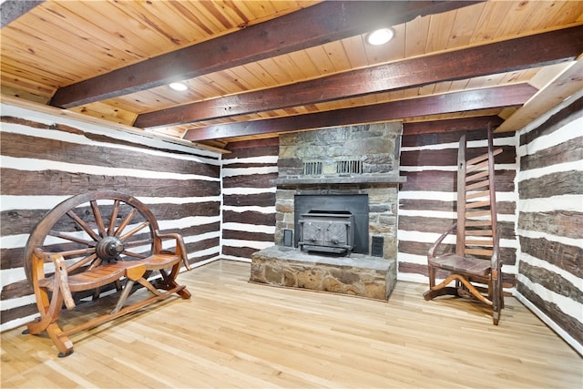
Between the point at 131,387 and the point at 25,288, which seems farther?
the point at 25,288

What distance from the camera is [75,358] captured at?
1842 millimetres

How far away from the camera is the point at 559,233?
2.20 meters

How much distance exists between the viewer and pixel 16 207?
225 cm

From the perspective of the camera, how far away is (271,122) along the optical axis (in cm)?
336

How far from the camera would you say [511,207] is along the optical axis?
310 cm

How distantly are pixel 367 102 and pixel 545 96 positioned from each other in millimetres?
1462

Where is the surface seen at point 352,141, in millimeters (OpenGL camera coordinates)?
(881, 757, -3568)

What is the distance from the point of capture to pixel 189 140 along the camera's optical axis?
378cm

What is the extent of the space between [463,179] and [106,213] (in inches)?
170

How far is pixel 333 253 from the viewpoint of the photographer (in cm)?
346

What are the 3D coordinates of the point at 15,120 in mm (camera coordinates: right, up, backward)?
(-2521, 675, -2277)

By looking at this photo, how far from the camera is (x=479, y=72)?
1.74 meters

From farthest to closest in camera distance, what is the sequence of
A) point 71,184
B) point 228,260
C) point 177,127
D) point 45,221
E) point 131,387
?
1. point 228,260
2. point 177,127
3. point 71,184
4. point 45,221
5. point 131,387

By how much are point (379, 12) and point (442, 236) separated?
102 inches

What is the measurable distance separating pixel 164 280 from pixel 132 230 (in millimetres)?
720

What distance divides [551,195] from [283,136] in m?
3.22

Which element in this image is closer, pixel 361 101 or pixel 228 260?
pixel 361 101

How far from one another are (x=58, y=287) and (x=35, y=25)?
182 centimetres

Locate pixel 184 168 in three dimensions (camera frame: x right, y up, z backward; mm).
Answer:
(-1737, 429, -4039)

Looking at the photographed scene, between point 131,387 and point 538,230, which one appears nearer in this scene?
point 131,387

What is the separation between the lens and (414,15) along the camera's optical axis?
1173 mm

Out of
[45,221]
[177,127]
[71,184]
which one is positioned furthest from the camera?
[177,127]
